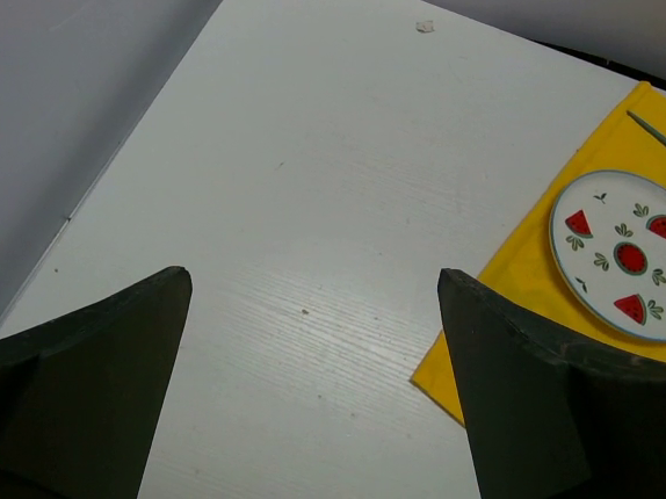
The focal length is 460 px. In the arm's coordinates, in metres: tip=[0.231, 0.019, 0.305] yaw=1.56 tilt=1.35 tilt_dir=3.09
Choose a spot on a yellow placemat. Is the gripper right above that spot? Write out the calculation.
Yellow placemat: pixel (521, 272)
Where the gripper would land: (269, 390)
Offset right in the image ≈ 0.265 m
Offset up in the image ≈ 0.126 m
Image right, in the arm's axes = (cos(yaw), sin(yaw)) = (cos(1.56), sin(1.56)) = (0.011, 1.000)
Image up, in the arm's axes = (-sin(yaw), cos(yaw)) = (-1.000, 0.011)
Move = offset right * image right + offset up * image up = 0.265 * (0.011, 1.000) + 0.126 * (-1.000, 0.011) = (-0.123, 0.266) m
New position = tip + move = (0.231, 0.019) + (-0.123, 0.266) = (0.108, 0.285) m
Length of the move = sqrt((-0.123)^2 + 0.266^2) = 0.293 m
Lined up (within 0.02 m)? 0.293 >= 0.02, so no
